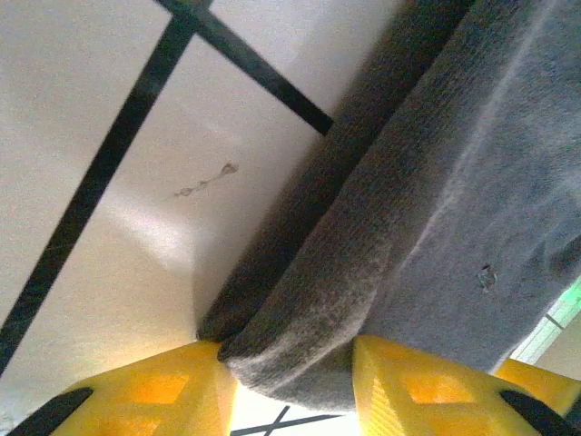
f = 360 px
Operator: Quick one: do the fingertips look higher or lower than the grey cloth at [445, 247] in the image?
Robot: Lower.
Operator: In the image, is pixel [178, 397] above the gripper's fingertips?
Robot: No.
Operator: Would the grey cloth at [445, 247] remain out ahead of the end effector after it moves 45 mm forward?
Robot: No.
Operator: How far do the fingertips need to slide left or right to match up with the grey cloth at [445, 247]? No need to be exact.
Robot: Right 2 in.
